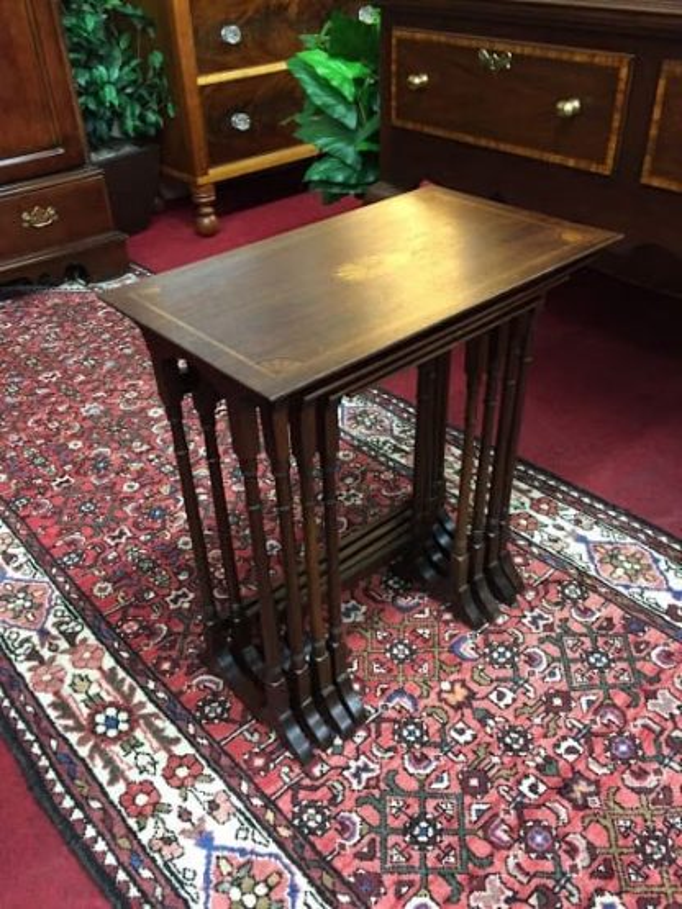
farther from viewpoint the green potted plant seen at (340, 104) vs the turned table leg seen at (264, 587) ... green potted plant
Euclidean distance the plant pot seen at (130, 182) to the turned table leg seen at (264, 587) (feet) ... 6.1
Euclidean distance the wooden tabletop seen at (353, 285) to the green potted plant seen at (340, 104) (feet) ... 3.9
estimated depth of the wooden tabletop (feet) ... 5.0
